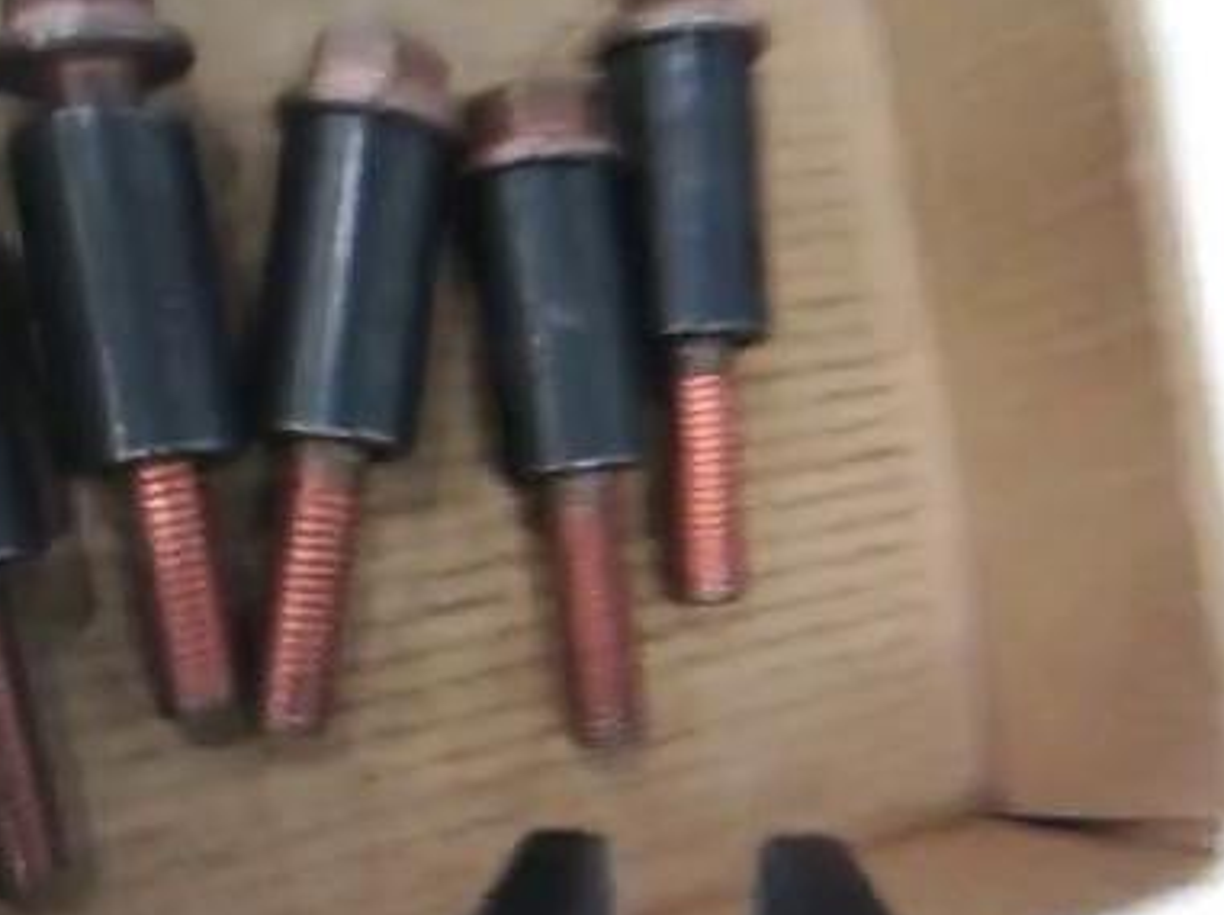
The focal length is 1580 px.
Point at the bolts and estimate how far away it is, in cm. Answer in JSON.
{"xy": [364, 242], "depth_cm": 18.8}
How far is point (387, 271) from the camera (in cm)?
19.0
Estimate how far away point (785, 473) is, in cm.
22.8
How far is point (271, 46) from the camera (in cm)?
20.3
